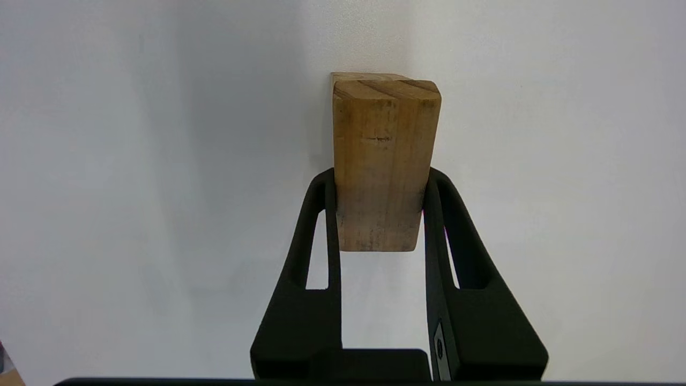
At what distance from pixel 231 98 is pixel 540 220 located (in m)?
0.205

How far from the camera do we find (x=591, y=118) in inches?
8.21

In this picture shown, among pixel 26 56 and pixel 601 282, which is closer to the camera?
pixel 26 56

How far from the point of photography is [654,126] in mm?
218

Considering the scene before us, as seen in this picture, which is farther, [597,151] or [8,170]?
[597,151]

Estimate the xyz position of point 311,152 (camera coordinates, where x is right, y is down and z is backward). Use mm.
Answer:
(-18, -24, -189)

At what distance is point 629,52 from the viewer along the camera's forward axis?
197 mm

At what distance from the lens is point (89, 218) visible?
18.4 centimetres

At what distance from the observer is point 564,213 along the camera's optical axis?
0.230 metres

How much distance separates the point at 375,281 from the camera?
0.225 metres

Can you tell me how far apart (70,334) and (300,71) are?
0.207 m

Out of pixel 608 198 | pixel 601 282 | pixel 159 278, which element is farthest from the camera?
pixel 601 282

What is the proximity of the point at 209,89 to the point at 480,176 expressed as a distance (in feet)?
0.517

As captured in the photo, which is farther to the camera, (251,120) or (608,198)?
(608,198)

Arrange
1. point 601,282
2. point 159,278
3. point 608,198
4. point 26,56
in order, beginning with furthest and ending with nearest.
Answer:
point 601,282
point 608,198
point 159,278
point 26,56

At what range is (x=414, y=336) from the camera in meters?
0.250

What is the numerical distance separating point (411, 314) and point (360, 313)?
0.121 feet

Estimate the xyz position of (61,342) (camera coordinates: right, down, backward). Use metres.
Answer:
(-0.170, 0.088, -0.208)

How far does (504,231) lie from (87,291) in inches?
10.07

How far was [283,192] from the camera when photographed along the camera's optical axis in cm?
19.6

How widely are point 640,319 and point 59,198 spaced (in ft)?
1.361

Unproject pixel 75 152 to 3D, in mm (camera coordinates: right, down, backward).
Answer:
(-134, -22, -171)

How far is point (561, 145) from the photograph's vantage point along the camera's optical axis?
0.693 feet
